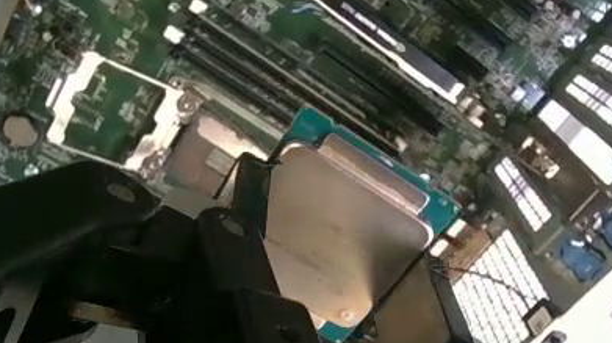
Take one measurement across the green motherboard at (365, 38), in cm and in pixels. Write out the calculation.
Actual size ~ 33.8 cm
Edge pixels: (5, 38), (583, 38)
Size in pixels = 583 - 5 = 578 px
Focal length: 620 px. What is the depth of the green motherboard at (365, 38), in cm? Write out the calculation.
Depth = focal length * actual size / size in pixels = 620 * 33.8 / 578 = 36.3 cm
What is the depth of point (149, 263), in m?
0.104
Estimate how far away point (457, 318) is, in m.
0.134
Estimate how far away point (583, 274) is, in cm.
28.9
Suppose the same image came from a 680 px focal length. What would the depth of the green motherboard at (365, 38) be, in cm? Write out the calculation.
Depth = focal length * actual size / size in pixels = 680 * 33.8 / 578 = 39.8 cm
